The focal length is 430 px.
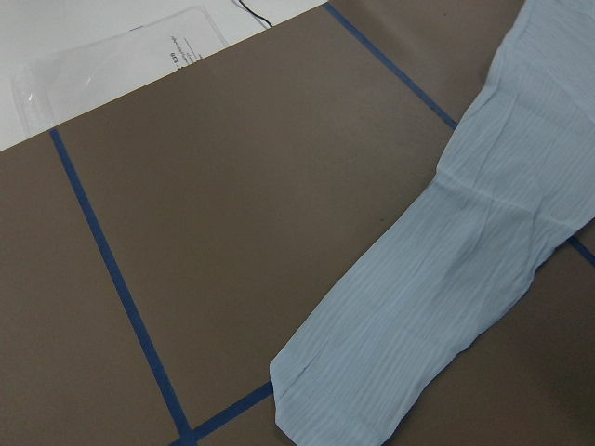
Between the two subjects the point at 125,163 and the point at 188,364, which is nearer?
the point at 188,364

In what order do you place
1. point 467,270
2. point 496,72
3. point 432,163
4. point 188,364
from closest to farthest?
point 188,364, point 467,270, point 432,163, point 496,72

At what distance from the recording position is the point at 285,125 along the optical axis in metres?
0.511

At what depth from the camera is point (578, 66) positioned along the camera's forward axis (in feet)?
1.746

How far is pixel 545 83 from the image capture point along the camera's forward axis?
52.2 cm

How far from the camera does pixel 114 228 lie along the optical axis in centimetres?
45.7

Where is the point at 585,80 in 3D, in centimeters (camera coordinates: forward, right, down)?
(52.1, 34.8, -17.6)

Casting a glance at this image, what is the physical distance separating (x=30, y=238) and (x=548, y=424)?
521 millimetres

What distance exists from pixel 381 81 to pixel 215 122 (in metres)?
0.211

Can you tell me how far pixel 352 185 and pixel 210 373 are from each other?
238 mm

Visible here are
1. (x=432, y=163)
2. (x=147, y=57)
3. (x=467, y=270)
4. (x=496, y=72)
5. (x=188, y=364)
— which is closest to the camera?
(x=188, y=364)

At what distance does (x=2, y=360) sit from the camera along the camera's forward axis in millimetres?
397

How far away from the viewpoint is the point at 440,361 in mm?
378

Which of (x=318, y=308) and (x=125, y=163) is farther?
(x=125, y=163)

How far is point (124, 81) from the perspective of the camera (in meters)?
0.701

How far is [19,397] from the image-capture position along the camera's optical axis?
381mm

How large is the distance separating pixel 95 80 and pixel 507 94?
0.616 metres

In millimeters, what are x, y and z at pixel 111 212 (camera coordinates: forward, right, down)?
(467, -202, -14)

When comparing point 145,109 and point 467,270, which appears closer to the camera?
point 467,270

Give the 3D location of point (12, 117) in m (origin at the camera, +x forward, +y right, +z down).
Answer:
(0.677, -0.449, -0.170)

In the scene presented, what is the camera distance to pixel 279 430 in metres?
0.360

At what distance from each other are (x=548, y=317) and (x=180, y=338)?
33.6 centimetres
